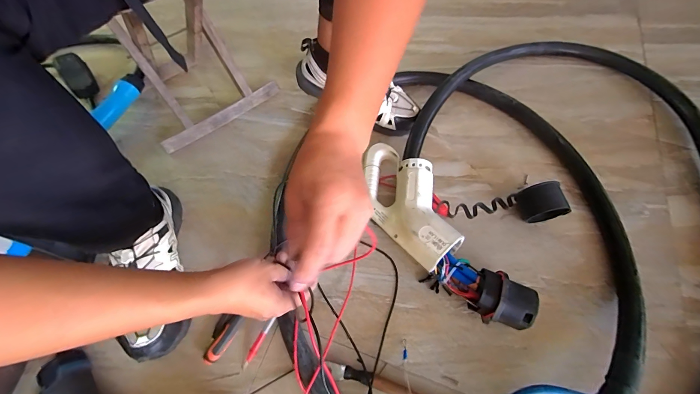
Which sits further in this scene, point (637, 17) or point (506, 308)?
point (637, 17)

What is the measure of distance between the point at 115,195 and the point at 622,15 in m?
1.353

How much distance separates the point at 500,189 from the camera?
59.6 centimetres

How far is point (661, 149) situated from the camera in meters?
0.670

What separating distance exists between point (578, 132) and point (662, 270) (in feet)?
0.993

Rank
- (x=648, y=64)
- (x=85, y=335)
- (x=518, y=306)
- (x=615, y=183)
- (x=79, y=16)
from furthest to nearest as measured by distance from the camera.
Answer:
1. (x=648, y=64)
2. (x=615, y=183)
3. (x=518, y=306)
4. (x=79, y=16)
5. (x=85, y=335)

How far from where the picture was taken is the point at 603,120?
0.675 m

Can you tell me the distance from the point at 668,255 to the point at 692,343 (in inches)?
5.69

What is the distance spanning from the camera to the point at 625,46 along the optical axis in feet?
2.835

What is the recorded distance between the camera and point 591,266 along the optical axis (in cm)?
52.3

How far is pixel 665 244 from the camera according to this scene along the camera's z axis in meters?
0.558

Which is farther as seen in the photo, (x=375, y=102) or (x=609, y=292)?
(x=609, y=292)

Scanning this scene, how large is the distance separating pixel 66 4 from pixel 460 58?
0.786 m

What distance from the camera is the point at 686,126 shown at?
67.2 centimetres

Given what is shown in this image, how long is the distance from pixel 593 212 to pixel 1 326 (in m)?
0.777

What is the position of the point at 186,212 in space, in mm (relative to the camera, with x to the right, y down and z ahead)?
(-297, 28, 556)

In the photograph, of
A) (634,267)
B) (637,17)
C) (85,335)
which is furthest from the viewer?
(637,17)

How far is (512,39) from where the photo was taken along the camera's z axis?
88.5cm

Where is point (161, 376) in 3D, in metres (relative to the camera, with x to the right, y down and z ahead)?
(-0.275, 0.261, 0.446)

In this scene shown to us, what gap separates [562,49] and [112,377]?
3.751 feet

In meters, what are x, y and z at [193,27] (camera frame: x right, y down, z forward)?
(-0.301, -0.326, 0.587)

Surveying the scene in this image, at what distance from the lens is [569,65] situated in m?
0.782

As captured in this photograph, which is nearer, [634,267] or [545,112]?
[634,267]
